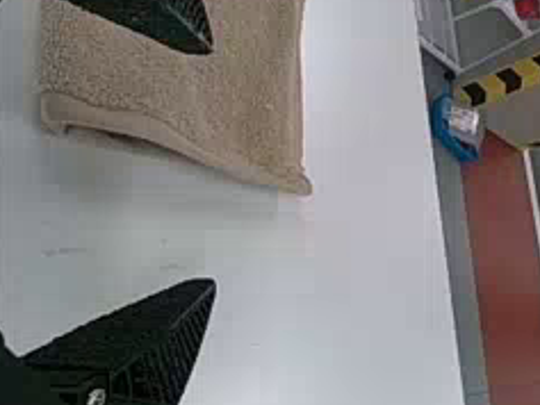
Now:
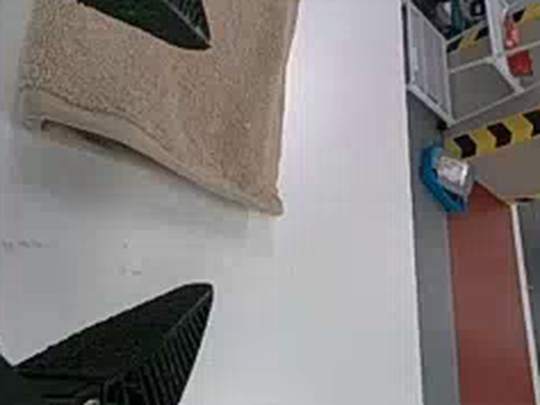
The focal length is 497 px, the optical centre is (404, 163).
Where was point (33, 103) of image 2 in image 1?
[53, 108]
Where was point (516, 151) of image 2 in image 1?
[526, 96]
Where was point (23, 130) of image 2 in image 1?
[47, 135]
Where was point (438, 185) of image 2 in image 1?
[450, 135]
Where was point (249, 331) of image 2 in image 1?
[289, 311]
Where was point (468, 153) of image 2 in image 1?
[478, 101]
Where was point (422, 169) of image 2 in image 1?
[433, 121]
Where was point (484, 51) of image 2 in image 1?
out of view
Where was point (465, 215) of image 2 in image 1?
[479, 163]
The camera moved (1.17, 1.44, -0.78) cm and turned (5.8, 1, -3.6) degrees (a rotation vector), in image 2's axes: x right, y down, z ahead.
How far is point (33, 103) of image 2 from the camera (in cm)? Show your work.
Same point in image 1: (53, 108)
Lens distortion: small
Without the rotation = (53, 108) rotated by (-5.8, -1, 3.6) degrees = (45, 136)
Shift in y = 136 - 103 = 33 px
Pixels from centre = 136 - 163 = -27 px
Depth = (focal length · move down - pixels from centre · move ahead) / shift = (497 · 1.44 - (-27) · (-0.78)) / 33 = (715.68 - 21.06) / 33 = 694.62 / 33 = 21.0 cm
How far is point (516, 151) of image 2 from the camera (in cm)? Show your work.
Same point in image 1: (526, 96)
Lens distortion: small
Without the rotation = (526, 96) rotated by (-5.8, -1, 3.6) degrees = (518, 154)
Shift in y = 154 - 151 = 3 px, too small to triangulate
Depth ≈ 246.7 cm
